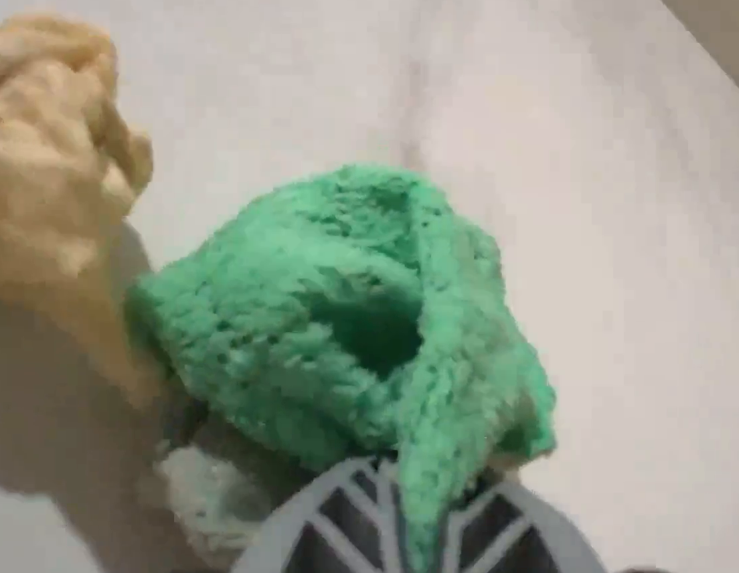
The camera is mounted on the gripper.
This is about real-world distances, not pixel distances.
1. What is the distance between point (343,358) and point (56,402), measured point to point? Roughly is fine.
6cm.
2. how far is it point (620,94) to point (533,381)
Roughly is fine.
33cm.
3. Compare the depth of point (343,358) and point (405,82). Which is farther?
Point (405,82).
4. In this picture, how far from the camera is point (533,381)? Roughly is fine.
11cm.
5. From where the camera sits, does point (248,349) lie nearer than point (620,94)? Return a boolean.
True
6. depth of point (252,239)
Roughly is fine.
11cm.
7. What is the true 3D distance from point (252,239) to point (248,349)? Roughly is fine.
2cm.
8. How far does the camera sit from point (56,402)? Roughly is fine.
12cm.
